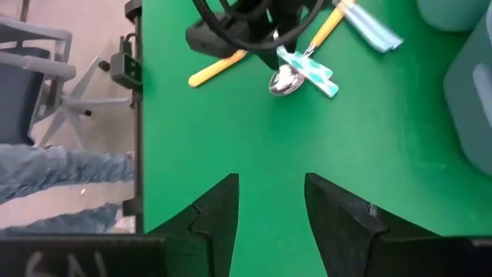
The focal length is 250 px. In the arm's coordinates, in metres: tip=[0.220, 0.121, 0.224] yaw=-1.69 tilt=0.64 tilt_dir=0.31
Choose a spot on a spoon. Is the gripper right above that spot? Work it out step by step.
Spoon: at (287, 79)
Going straight down, the gripper lands at: (308, 192)
Error right in the picture ≈ -0.019 m
Error up in the picture ≈ 0.152 m
Picture right, in the arm's axes = (cos(yaw), sin(yaw)) = (cos(-1.69), sin(-1.69)) = (-0.119, -0.993)
Picture up, in the arm's axes = (-sin(yaw), cos(yaw)) = (0.993, -0.119)
Move = error right × picture right + error up × picture up = -0.019 × (-0.119, -0.993) + 0.152 × (0.993, -0.119) = (0.153, 0.001) m
New position = tip + move = (0.220, 0.121) + (0.153, 0.001) = (0.373, 0.122) m
Distance to move = √(0.153² + 0.001²) = 0.153 m
Lined up (within 0.02 m)? 0.153 ≥ 0.02, so no
